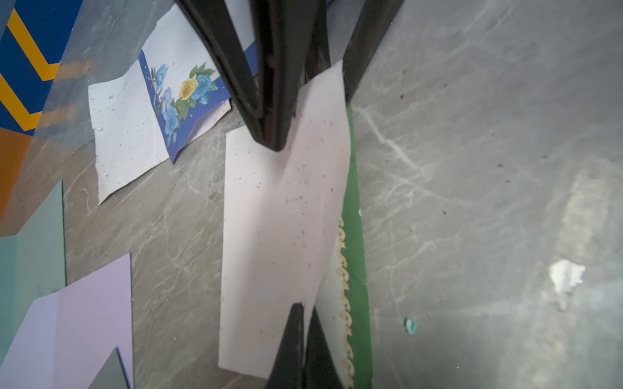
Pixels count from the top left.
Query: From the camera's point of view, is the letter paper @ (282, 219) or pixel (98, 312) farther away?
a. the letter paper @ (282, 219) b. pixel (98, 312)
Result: b. pixel (98, 312)
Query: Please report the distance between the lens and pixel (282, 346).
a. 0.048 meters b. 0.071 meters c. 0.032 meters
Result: b. 0.071 meters
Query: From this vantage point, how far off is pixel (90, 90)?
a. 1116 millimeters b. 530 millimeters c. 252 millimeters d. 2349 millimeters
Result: c. 252 millimeters
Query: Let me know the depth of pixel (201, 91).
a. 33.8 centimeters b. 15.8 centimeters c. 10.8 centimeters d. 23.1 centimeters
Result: b. 15.8 centimeters
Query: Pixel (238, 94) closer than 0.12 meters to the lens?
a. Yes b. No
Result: a. Yes
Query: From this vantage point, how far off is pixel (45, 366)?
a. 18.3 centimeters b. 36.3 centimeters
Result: a. 18.3 centimeters
